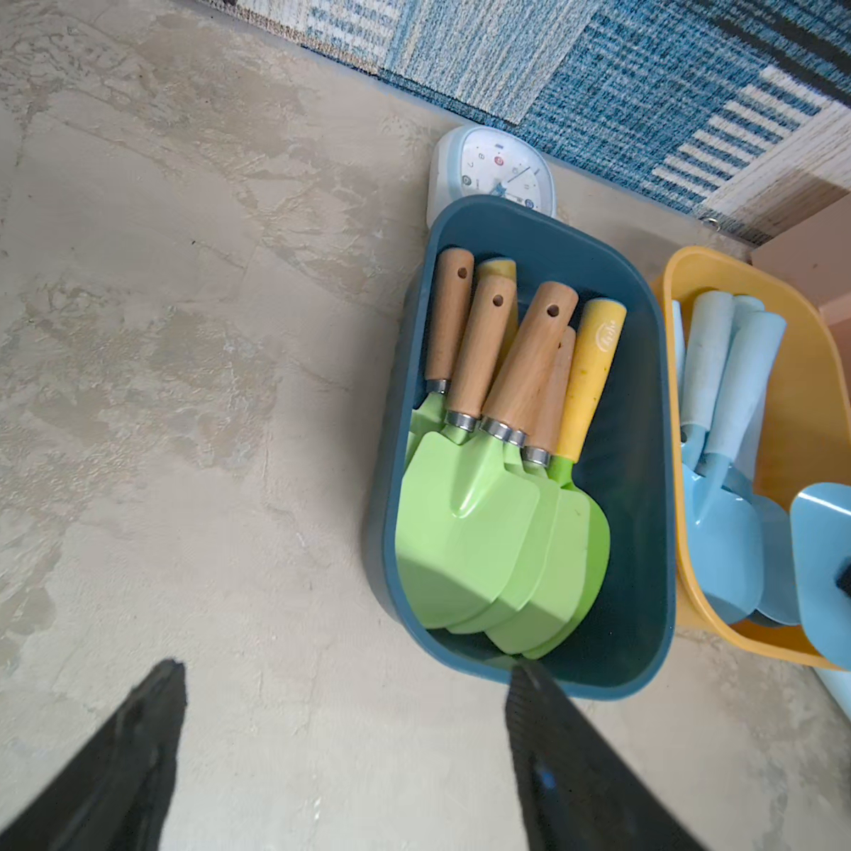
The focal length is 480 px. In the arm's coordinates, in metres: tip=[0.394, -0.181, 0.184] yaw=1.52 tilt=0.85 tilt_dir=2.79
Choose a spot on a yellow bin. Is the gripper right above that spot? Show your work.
Yellow bin: at (808, 427)
Where the gripper would land: (253, 628)
Offset right in the image ~ 0.381 m
Offset up in the image ~ 0.119 m
Image right, in the arm's axes = (cos(yaw), sin(yaw)) = (cos(1.52), sin(1.52)) = (0.051, 0.999)
Image up, in the arm's axes = (-sin(yaw), cos(yaw)) = (-0.999, 0.051)
Move = offset right * image right + offset up * image up = 0.381 * (0.051, 0.999) + 0.119 * (-0.999, 0.051) = (-0.099, 0.387) m
New position = tip + move = (0.394, -0.181) + (-0.099, 0.387) = (0.295, 0.206) m
Distance to move = sqrt((-0.099)**2 + 0.387**2) = 0.399 m
Lined up (within 0.02 m)? 0.399 >= 0.02, so no
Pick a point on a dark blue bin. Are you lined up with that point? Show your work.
Dark blue bin: at (605, 663)
Where the gripper would land: (253, 628)
Offset right in the image ~ 0.171 m
Offset up in the image ~ -0.017 m
Image right, in the arm's axes = (cos(yaw), sin(yaw)) = (cos(1.52), sin(1.52)) = (0.051, 0.999)
Image up, in the arm's axes = (-sin(yaw), cos(yaw)) = (-0.999, 0.051)
Move = offset right * image right + offset up * image up = 0.171 * (0.051, 0.999) + (-0.017) * (-0.999, 0.051) = (0.026, 0.170) m
New position = tip + move = (0.394, -0.181) + (0.026, 0.170) = (0.420, -0.011) m
Distance to move = sqrt(0.026**2 + 0.170**2) = 0.172 m
Lined up (within 0.02 m)? 0.172 >= 0.02, so no
